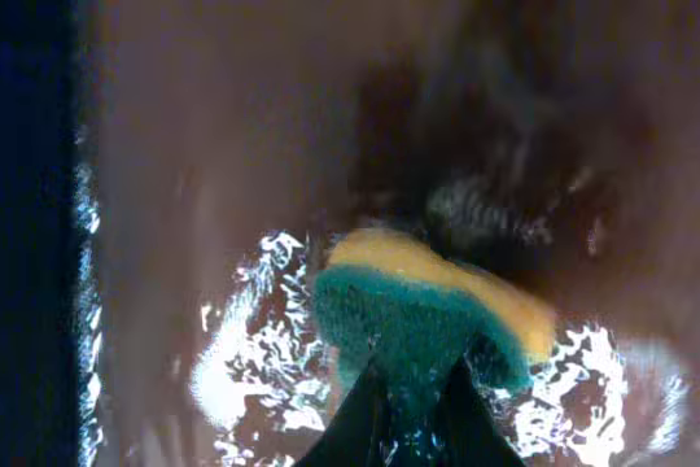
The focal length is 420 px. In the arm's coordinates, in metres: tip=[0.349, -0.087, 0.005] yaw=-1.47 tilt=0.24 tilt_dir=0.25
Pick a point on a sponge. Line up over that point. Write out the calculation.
Sponge: pixel (414, 310)
Where the gripper would land: (409, 382)
Error right in the picture: about 0.002 m
Error up in the picture: about 0.021 m
Picture right, in the arm's axes = (cos(yaw), sin(yaw)) = (cos(-1.47), sin(-1.47)) = (0.101, -0.995)
Picture up, in the arm's axes = (-sin(yaw), cos(yaw)) = (0.995, 0.101)
Move = error right * picture right + error up * picture up = 0.002 * (0.101, -0.995) + 0.021 * (0.995, 0.101) = (0.021, 0.000) m
Target = tip + move = (0.349, -0.087) + (0.021, 0.000) = (0.370, -0.087) m
Distance to move = sqrt(0.021^2 + 0.000^2) = 0.021 m
Lined up to begin with (within 0.02 m)? 0.021 >= 0.02, so no
